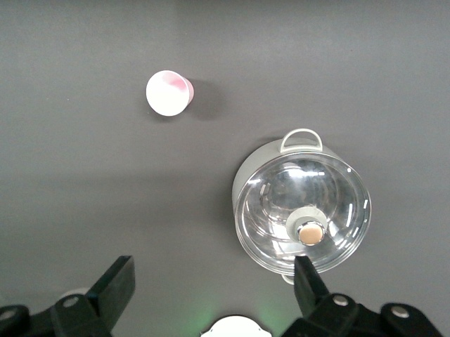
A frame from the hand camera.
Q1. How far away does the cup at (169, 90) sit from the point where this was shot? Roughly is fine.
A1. 47 cm

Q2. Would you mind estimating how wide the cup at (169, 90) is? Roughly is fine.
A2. 8 cm

